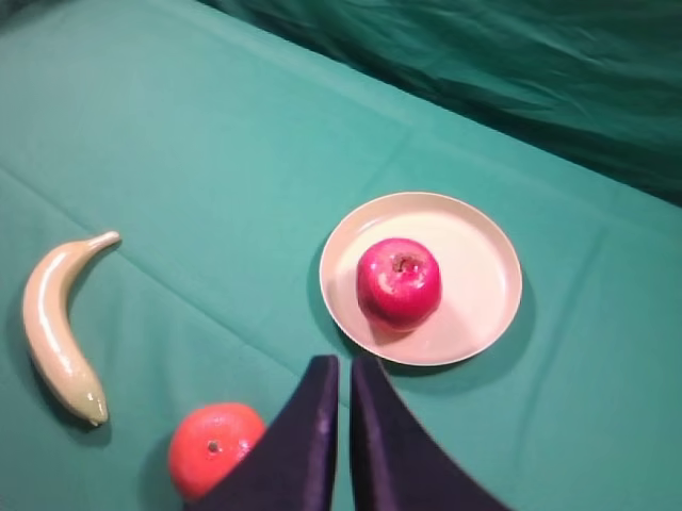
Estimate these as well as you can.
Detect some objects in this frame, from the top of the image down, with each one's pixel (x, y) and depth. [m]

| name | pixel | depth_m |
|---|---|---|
| pink plate | [482, 274] | 0.504 |
| dark red apple | [399, 285] | 0.425 |
| yellow banana | [55, 352] | 0.449 |
| red tomato | [210, 442] | 0.379 |

